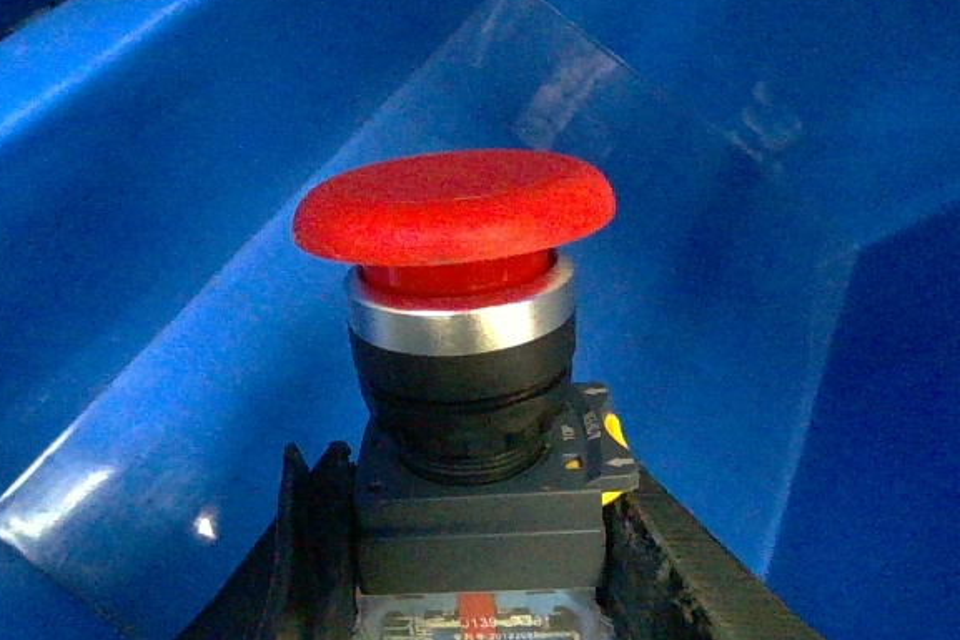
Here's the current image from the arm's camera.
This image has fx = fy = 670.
- The red button at (448,223), length end to end?
- about 3.6 cm
- Estimate depth: the red button at (448,223).
- about 6.6 cm
